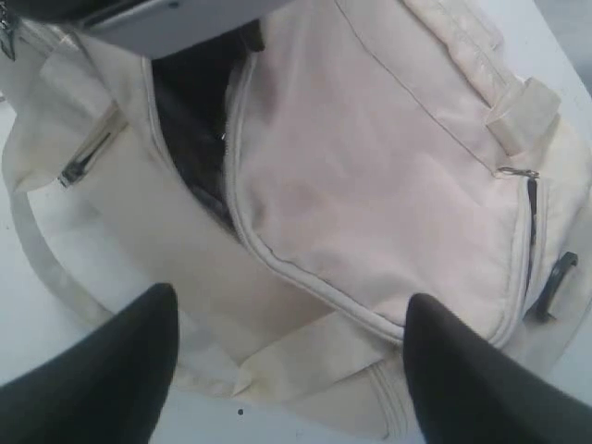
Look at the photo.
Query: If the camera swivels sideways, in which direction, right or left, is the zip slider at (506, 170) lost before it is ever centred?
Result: left
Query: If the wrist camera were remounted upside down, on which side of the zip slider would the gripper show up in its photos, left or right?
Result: right
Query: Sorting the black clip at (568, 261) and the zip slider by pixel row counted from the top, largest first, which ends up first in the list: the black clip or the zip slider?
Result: the black clip
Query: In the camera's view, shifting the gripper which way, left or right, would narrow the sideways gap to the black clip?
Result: right
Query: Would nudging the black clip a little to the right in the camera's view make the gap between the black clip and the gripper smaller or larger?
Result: larger
